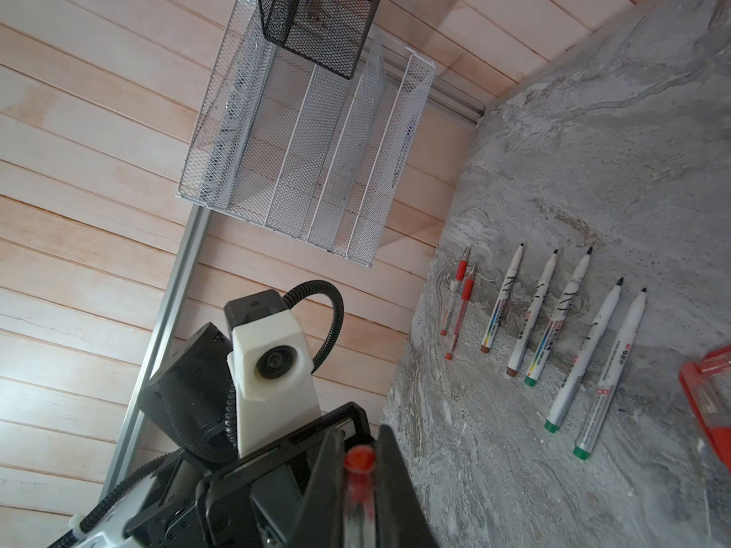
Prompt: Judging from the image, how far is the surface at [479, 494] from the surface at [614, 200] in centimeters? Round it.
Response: 31cm

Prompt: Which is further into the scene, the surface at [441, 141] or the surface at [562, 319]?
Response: the surface at [441, 141]

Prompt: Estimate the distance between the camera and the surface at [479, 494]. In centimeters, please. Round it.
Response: 33cm

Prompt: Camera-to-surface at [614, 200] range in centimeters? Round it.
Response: 29cm

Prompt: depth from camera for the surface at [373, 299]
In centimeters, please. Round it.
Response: 65cm

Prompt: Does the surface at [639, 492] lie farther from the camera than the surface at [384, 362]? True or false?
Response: false

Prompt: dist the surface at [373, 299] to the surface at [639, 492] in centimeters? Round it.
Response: 48cm

